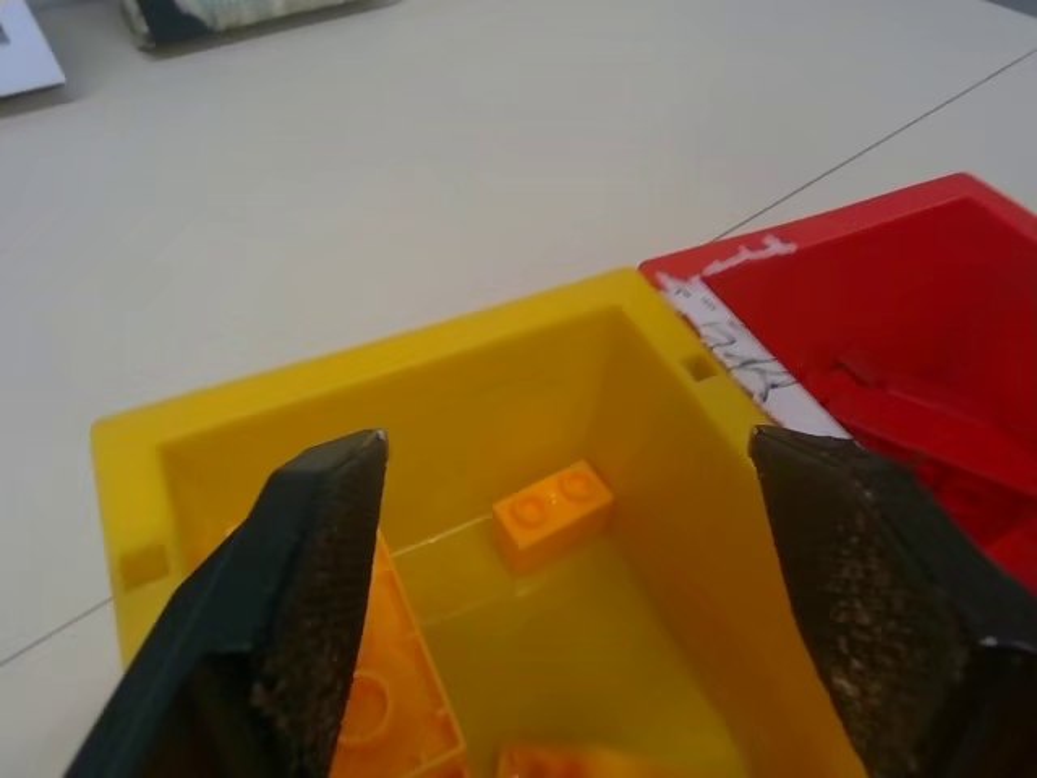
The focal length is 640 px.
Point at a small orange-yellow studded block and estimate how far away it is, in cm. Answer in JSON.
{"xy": [554, 512], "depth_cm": 17.5}
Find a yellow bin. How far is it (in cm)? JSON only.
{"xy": [407, 373], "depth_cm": 13.1}
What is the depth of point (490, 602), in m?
0.177
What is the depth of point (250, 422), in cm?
12.3
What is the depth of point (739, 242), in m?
0.163
